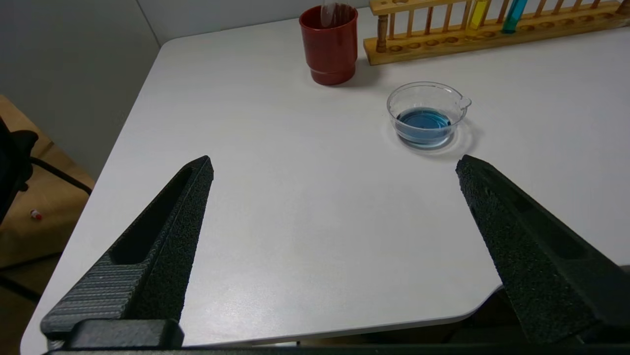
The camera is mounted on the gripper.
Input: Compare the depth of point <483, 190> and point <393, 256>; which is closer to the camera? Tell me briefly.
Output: Point <483, 190> is the nearer one.
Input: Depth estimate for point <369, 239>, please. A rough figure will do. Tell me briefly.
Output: The depth is 12 in.
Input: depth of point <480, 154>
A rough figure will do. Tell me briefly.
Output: 14 in from the camera.
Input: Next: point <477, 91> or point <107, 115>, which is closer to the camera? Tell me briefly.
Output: It's point <477, 91>.
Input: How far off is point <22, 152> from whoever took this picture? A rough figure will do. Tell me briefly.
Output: It's about 39 in away.
